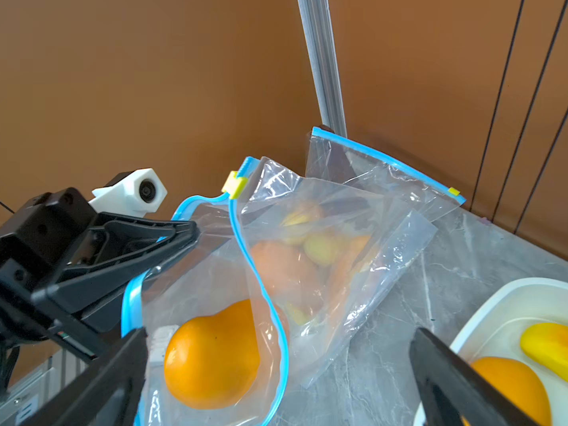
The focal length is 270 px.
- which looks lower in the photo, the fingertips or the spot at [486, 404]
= The spot at [486, 404]
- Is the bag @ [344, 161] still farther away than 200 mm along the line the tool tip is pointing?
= Yes
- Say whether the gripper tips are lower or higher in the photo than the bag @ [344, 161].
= Lower
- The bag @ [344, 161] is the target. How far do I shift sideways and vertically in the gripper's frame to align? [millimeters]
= right: 109 and down: 77
